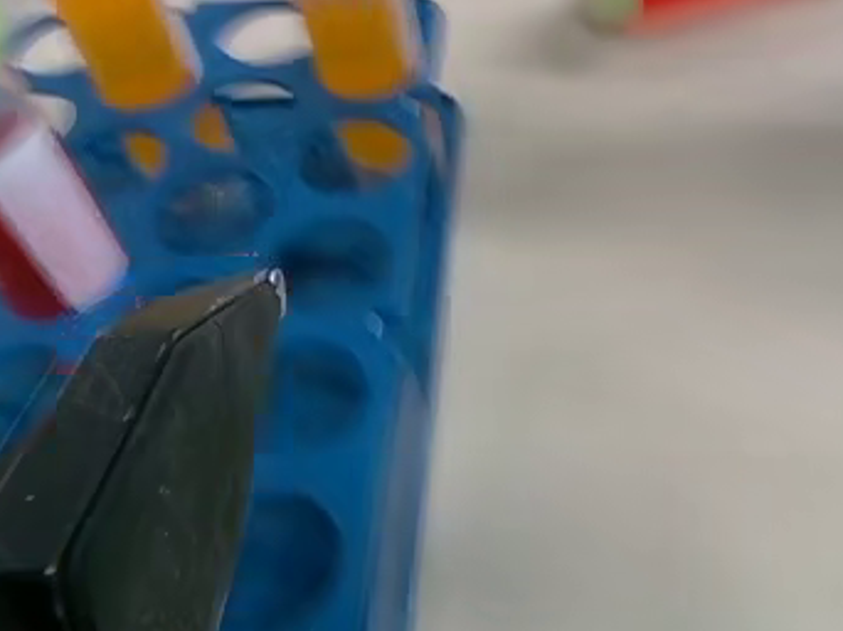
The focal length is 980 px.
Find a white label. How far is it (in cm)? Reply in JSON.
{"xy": [28, 181], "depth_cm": 19.1}
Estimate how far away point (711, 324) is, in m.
0.25
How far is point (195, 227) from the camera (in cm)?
23.9
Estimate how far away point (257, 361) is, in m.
0.09
